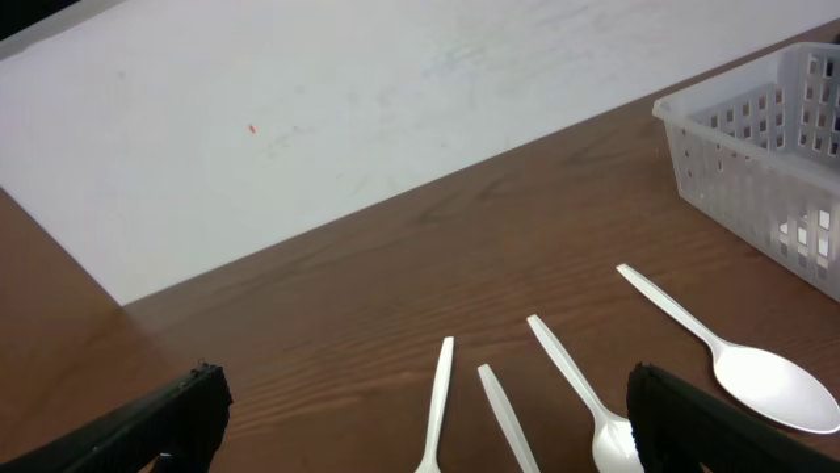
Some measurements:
is the gripper right of the white perforated basket at pixel <751, 120>? (Y/N)

N

To place the white perforated basket at pixel <751, 120> at the white plastic utensil at pixel <503, 409>, which direction across the image would it travel, left or right?

left

To put the spoon at pixel <768, 382> at the white perforated basket at pixel <751, 120>, which way in the frame must it move? Answer with up or down.

up

Is the spoon at pixel <768, 382> farther from the camera than the white perforated basket at pixel <751, 120>? Answer farther if so, closer if not.

closer

To put the spoon at pixel <768, 382> where the white plastic utensil at pixel <503, 409> is, should it go right or left in the photo?

left

If someone slid the white plastic utensil at pixel <503, 409> over to the white perforated basket at pixel <751, 120>, would it travel up or down in the frame?

up

